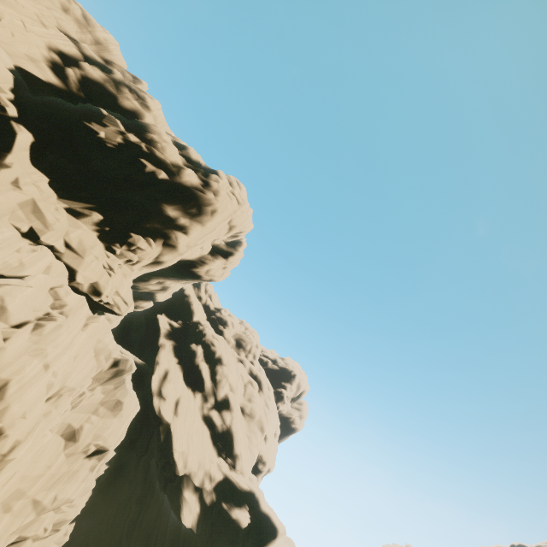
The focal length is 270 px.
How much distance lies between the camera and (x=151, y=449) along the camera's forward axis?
25.1m

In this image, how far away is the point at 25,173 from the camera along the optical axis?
14.7 m

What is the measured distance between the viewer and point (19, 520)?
1498 centimetres

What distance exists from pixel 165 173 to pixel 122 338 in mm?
25758

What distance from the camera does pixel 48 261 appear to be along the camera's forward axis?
13.5 meters

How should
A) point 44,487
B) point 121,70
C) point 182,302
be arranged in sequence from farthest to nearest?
point 182,302, point 121,70, point 44,487

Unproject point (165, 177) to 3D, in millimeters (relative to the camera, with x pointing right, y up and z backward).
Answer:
(-8227, 7317, -20812)

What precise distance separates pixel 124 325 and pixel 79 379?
26.4m

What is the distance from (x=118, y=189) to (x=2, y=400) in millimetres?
13740

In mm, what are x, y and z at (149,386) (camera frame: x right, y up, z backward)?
(-12933, -11859, -28641)

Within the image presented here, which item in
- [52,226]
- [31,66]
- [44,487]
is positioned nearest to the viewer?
[52,226]

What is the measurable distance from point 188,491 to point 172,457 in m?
3.02

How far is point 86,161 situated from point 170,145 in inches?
259

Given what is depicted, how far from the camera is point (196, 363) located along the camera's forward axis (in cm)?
3503

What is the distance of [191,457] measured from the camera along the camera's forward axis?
2489 centimetres

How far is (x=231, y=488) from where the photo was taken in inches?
1043

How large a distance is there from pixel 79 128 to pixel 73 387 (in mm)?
15772

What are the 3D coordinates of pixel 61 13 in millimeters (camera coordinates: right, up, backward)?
(-21355, 26168, -27500)

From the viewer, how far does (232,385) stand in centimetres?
3672

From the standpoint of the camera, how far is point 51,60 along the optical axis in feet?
72.4

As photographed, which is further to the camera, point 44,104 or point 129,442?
point 129,442

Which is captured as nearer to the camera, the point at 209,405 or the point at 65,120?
the point at 65,120

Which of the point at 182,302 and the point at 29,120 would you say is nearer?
the point at 29,120
